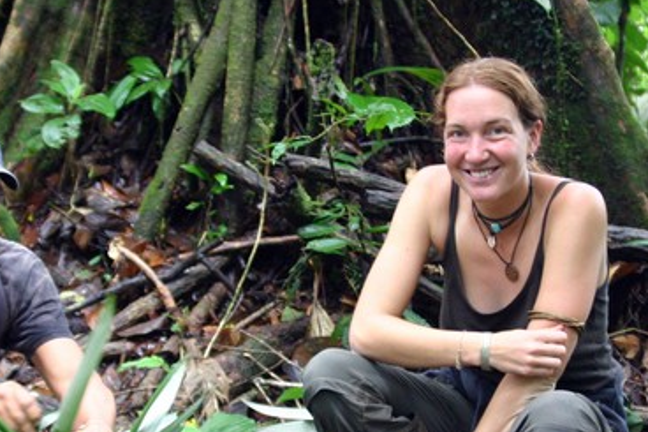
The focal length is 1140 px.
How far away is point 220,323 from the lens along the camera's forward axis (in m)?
4.57

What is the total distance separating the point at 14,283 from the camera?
11.4 ft

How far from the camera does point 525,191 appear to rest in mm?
3248

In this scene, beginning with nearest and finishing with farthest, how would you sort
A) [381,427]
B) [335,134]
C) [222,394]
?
[381,427], [222,394], [335,134]

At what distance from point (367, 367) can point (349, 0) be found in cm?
266

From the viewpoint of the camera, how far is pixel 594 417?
117 inches

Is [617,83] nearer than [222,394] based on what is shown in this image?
No

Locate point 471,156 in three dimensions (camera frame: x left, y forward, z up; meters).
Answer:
(-0.40, 3.17, 0.16)

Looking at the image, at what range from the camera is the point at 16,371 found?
478 centimetres

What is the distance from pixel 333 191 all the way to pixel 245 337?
737mm

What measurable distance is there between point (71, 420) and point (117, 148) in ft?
10.2

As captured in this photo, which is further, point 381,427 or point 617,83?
point 617,83

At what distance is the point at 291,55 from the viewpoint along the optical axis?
5250 mm

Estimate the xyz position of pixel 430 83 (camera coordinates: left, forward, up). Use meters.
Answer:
(-0.48, 5.26, 0.60)

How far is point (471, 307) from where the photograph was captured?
3.36m

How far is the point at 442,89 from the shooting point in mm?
3364

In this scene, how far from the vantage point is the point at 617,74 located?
16.2 ft

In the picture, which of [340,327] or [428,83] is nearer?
[340,327]

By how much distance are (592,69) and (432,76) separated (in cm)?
69

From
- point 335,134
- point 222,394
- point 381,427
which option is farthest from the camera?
point 335,134

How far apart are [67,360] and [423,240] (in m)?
1.14

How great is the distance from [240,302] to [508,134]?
1.89 meters

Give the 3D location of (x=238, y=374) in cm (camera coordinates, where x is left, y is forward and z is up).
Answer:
(32, 426, -60)
